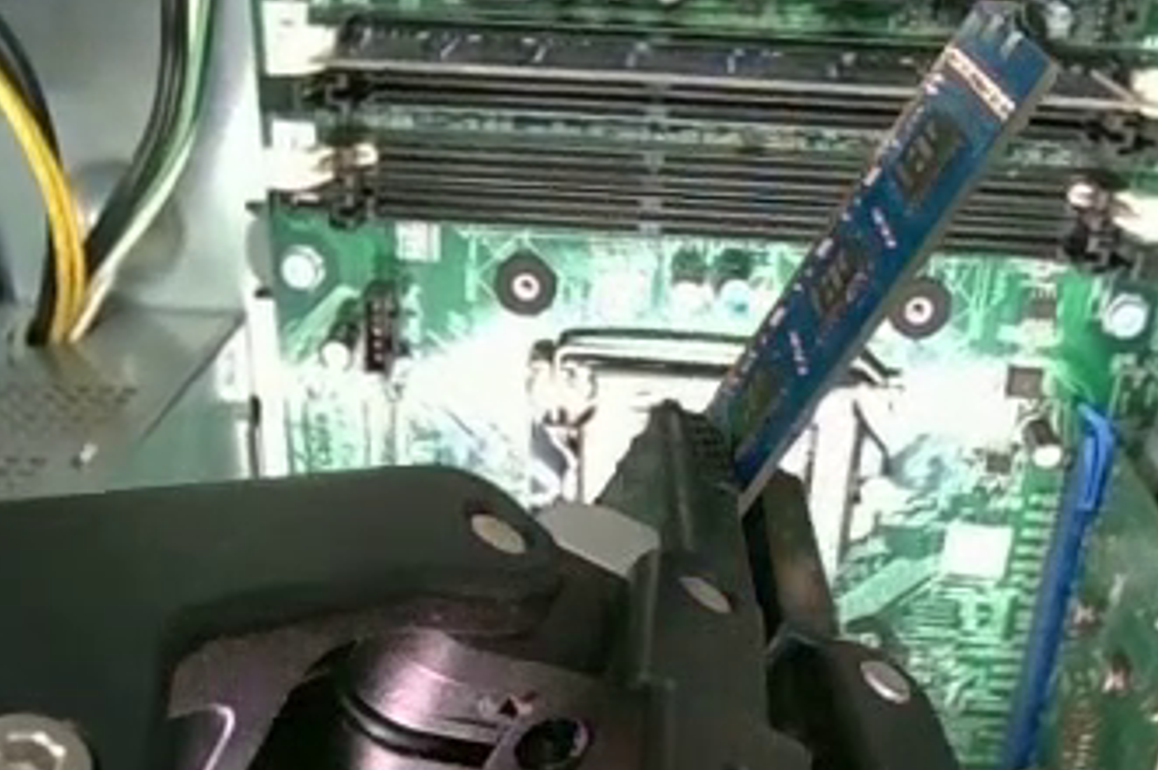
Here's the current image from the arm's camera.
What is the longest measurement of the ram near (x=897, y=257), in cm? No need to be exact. Approximately 5 cm.
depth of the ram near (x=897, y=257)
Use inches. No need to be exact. Approximately 6 in.
